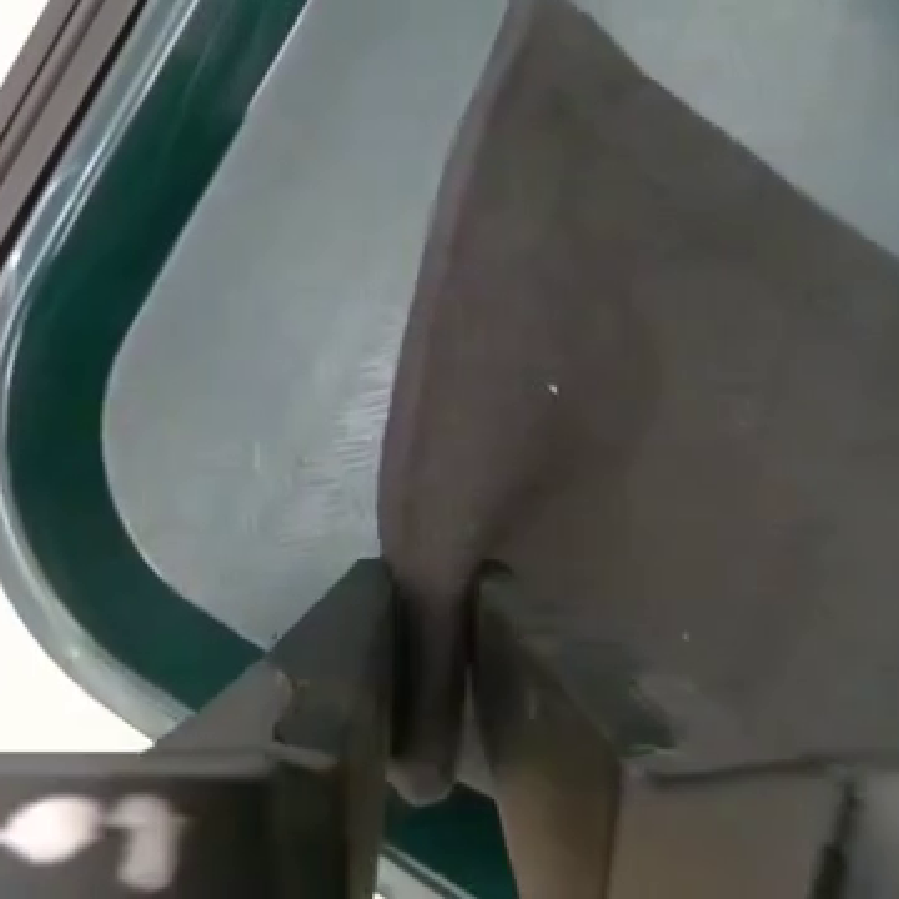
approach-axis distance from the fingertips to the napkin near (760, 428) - 4.7 cm
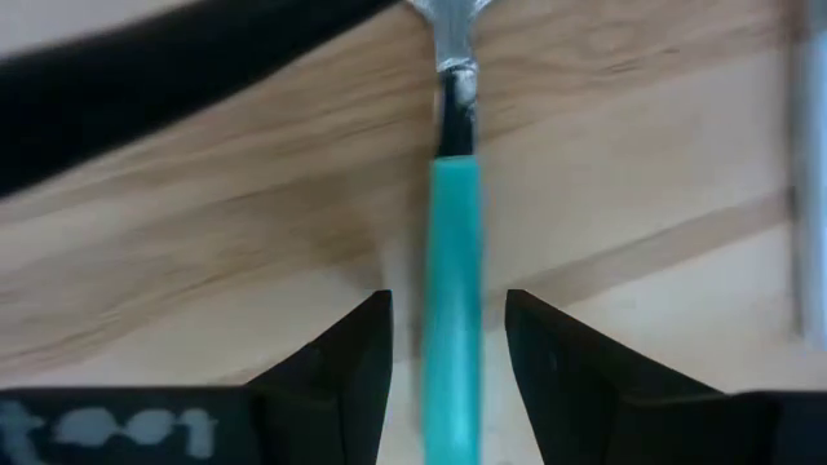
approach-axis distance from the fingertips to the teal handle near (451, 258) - 0.7 cm
